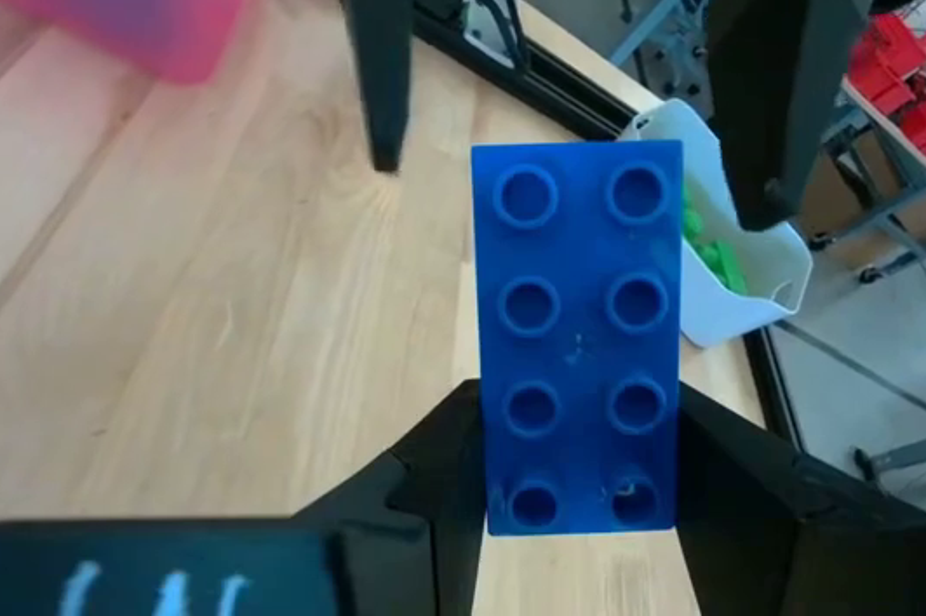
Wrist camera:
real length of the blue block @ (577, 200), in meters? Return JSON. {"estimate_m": 0.061}
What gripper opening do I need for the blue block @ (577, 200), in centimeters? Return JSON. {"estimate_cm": 3.0}
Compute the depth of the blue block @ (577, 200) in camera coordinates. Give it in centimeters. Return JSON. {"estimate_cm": 8.5}
